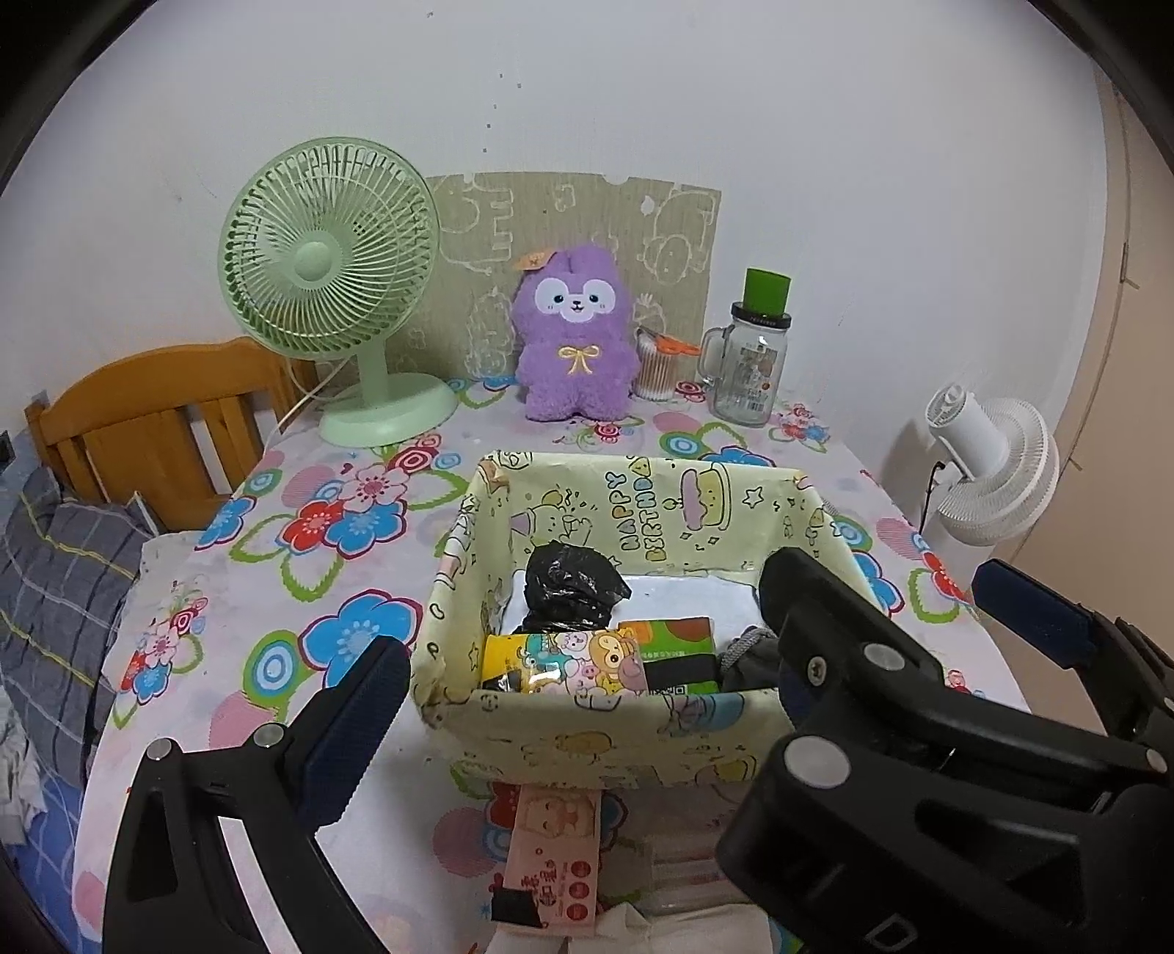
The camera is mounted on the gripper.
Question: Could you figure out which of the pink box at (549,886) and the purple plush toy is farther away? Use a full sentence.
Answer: Measured from the camera, the farther of the pink box at (549,886) and the purple plush toy is the purple plush toy.

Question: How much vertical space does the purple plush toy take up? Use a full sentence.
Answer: The purple plush toy stands 163mm high.

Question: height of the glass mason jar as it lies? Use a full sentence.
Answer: As it sits, the glass mason jar is 126mm tall.

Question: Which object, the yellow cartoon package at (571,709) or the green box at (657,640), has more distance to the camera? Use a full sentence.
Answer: Between the yellow cartoon package at (571,709) and the green box at (657,640), the greater distance from the camera belongs to the green box.

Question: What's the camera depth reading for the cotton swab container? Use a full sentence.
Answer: The cotton swab container sits 516mm from the camera.

